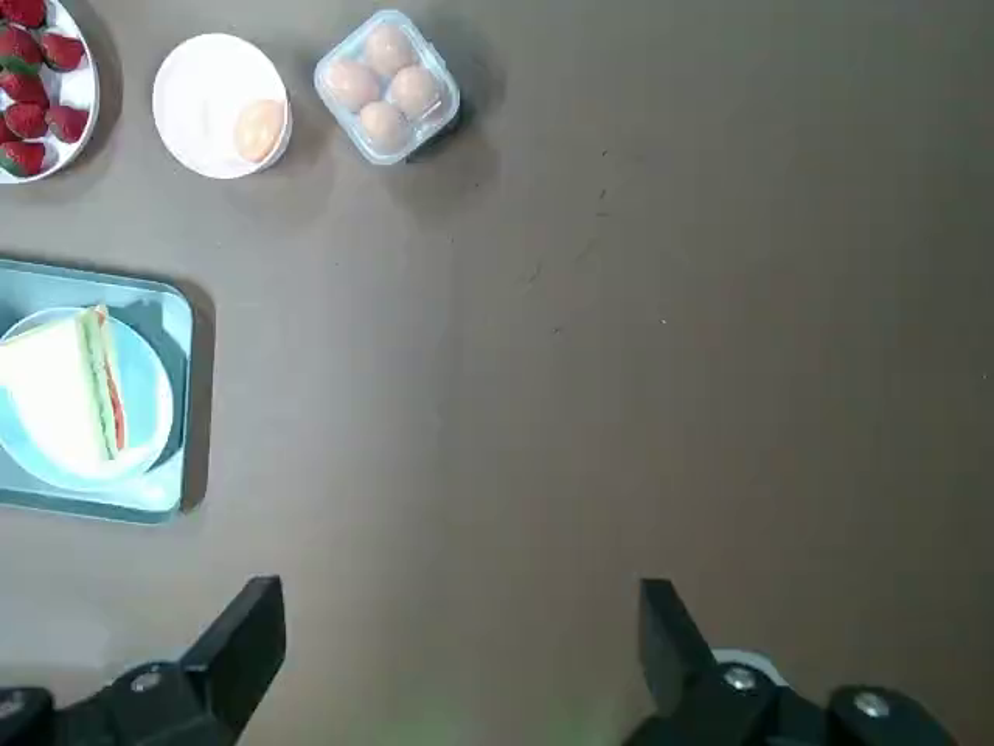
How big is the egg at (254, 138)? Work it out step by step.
Actual span ~ 5.8 cm
Edge pixels: (249, 161), (266, 98)
Span in pixels = sqrt((266 - 249)**2 + (161 - 98)**2) = 65 px
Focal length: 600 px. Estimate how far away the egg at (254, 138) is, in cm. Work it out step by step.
Depth = focal length * actual span / span in pixels = 600 * 5.8 / 65 = 53.5 cm
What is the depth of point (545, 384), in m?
0.60
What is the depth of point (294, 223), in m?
0.58
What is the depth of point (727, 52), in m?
0.54
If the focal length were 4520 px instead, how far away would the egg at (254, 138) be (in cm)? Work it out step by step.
Depth = focal length * actual span / span in pixels = 4520 * 5.8 / 65 = 403.3 cm
